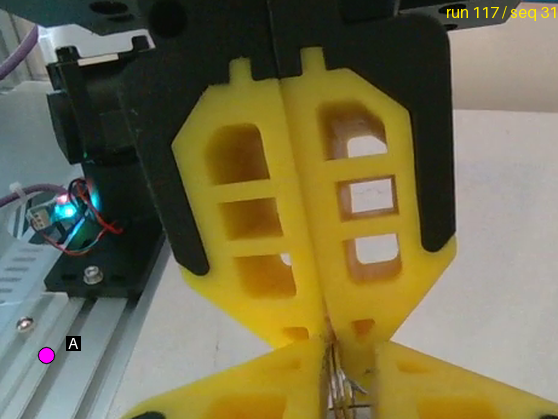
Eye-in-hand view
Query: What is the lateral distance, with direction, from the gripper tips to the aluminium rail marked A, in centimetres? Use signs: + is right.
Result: -19.1
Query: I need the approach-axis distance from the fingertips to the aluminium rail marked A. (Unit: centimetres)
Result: 14.9
